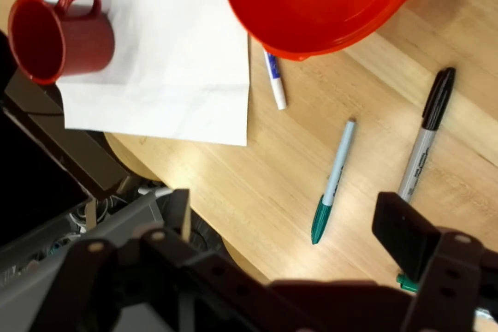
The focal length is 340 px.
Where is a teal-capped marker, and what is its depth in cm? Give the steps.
Location: (326, 201)
Edges: (312, 243), (354, 118)
Apparent size = √((354 − 312)² + (243 − 118)²) = 132 px
Real size ≈ 14.0 cm
Depth = focal length × real size / apparent size = 340 × 14.0 / 132 = 36.1 cm
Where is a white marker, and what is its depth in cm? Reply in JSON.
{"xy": [279, 90], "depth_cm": 33.2}
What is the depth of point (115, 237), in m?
1.368
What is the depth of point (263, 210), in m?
0.396
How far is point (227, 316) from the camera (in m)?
0.078
